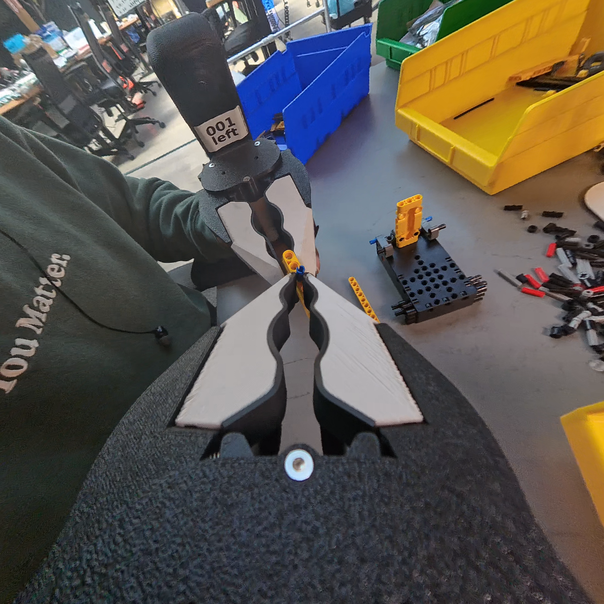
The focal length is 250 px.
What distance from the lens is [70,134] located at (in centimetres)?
265.4

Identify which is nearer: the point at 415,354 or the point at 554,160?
the point at 415,354

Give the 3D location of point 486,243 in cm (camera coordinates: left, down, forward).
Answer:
(-20.3, -6.4, 27.9)

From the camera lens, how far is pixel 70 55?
8.795ft

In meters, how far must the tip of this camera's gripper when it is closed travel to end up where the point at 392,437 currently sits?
0.10

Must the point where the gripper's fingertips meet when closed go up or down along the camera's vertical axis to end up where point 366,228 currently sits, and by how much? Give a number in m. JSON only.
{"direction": "up", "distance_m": 0.086}

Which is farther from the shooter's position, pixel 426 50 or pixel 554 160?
pixel 426 50

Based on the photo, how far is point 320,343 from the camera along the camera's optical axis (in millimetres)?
106

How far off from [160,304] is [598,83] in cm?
46.2

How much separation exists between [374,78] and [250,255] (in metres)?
0.64

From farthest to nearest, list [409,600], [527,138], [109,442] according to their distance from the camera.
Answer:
[527,138] → [109,442] → [409,600]

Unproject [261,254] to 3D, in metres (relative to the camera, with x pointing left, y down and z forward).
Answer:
(0.028, -0.032, 0.175)

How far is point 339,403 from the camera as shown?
0.07 meters

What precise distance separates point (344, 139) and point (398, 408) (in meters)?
0.53

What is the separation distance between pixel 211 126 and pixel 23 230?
172 mm

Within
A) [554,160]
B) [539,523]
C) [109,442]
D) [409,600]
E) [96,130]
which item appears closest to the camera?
[409,600]

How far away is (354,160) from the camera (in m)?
0.43

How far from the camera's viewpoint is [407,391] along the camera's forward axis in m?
0.07

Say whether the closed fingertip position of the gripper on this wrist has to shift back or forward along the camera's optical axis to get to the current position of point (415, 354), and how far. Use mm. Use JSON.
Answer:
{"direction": "back", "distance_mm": 69}

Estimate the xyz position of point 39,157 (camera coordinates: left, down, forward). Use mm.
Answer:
(282, -155, 272)

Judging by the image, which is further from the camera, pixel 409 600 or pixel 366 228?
pixel 366 228

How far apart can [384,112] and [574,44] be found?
0.891ft

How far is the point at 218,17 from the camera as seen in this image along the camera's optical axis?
2498 millimetres

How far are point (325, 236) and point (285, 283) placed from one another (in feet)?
0.85

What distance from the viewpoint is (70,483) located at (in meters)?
0.16

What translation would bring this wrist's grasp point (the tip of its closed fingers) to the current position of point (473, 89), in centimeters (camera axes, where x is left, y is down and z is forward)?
(-26.3, -31.0, 23.5)

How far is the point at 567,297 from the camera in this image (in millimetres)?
223
